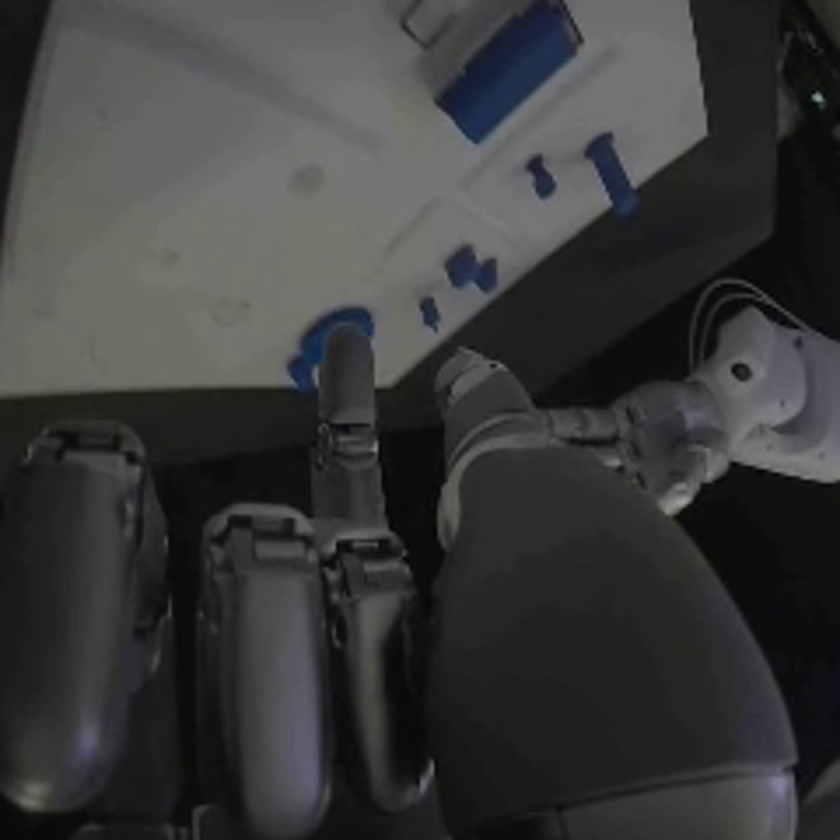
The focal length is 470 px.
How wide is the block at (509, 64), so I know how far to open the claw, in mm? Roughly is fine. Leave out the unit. 25
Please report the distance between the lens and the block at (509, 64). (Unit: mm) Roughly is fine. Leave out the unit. 174
